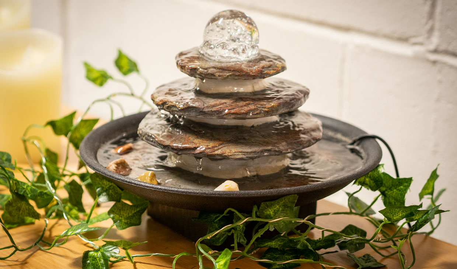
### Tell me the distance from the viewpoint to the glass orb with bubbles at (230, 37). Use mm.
In camera coordinates, the glass orb with bubbles at (230, 37) has a depth of 708 mm.

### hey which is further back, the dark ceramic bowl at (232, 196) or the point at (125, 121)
Comparing the point at (125, 121) and the dark ceramic bowl at (232, 196), the more distant object is the point at (125, 121).

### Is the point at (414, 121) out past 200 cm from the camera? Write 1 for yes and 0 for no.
0

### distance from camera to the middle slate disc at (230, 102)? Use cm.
The z-distance from the camera to the middle slate disc at (230, 102) is 66.8 cm.

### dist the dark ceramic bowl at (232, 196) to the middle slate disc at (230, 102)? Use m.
In the real scene, the dark ceramic bowl at (232, 196) and the middle slate disc at (230, 102) are separated by 0.096 m, point to point.

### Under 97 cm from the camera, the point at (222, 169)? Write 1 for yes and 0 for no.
1

